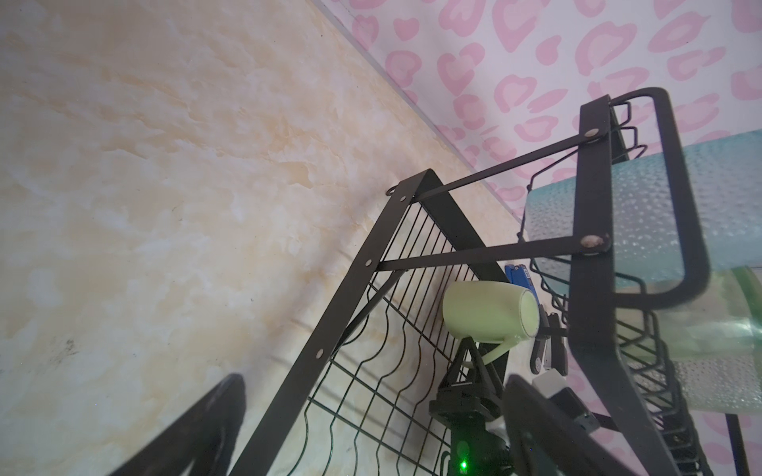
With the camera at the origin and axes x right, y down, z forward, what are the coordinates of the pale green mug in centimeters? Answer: (15.6, 9.0, 34.7)
